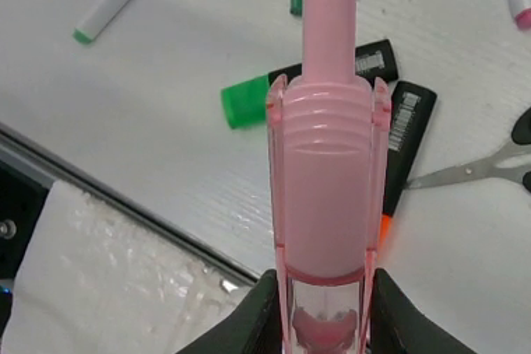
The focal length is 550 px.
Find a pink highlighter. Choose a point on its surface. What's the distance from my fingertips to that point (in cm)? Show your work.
Where the fingertips would meet: at (327, 273), depth ≈ 14.9 cm
Pink highlighter: at (329, 121), depth ≈ 11.4 cm
Ahead = object depth - fingertip depth = 11.4 - 14.9 = -3.5 cm
Right of the fingertips ≈ 0.1 cm
Down from the fingertips ≈ -3.6 cm
Total distance = √(ahead² + right² + down²) = √((-3.5)² + 0.1² + (-3.6)²) = 5.0 cm
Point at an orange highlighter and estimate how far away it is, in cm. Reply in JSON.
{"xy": [412, 100], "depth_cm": 30.1}
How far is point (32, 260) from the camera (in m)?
0.37
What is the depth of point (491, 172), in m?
0.30
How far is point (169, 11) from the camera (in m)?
0.35
